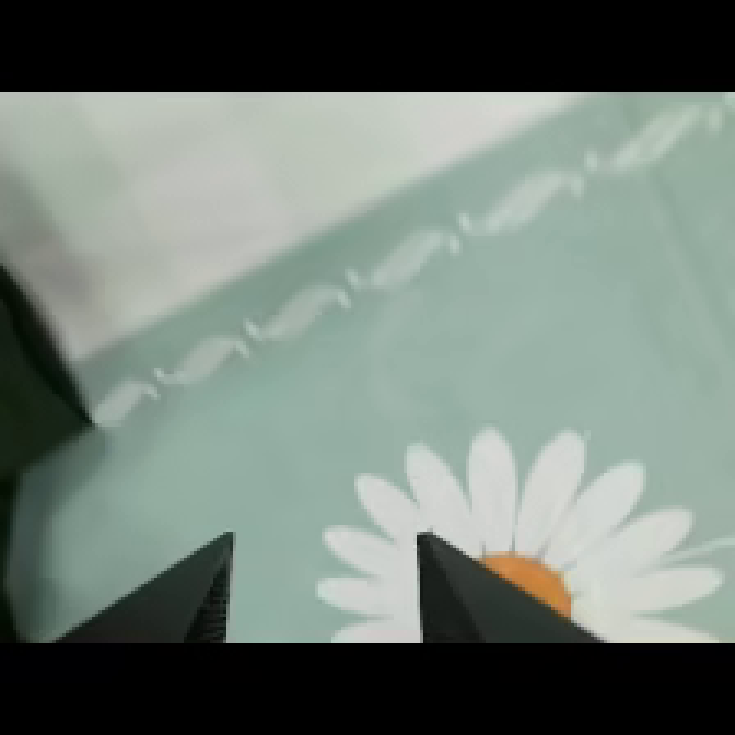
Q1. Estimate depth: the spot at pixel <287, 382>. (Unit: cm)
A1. 25.0

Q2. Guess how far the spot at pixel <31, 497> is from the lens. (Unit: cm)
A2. 28.9

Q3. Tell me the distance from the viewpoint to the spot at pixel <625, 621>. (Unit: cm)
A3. 24.9

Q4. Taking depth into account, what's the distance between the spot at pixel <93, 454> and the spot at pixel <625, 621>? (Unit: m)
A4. 0.194

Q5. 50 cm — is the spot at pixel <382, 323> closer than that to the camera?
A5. Yes

